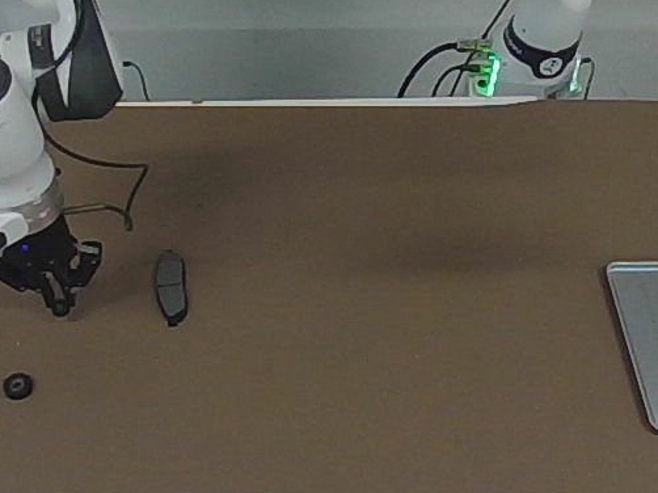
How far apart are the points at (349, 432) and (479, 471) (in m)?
0.15
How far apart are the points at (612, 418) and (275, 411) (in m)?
0.40
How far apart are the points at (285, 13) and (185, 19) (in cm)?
23.2
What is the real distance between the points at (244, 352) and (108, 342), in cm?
16.9
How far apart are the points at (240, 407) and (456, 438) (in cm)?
25.4
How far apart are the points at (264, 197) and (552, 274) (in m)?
0.41
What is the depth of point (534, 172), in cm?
117.0
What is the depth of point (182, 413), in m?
0.94
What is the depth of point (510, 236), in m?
1.10
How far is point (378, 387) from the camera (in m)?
0.97
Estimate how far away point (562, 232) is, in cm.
110.4
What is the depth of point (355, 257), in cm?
107.8
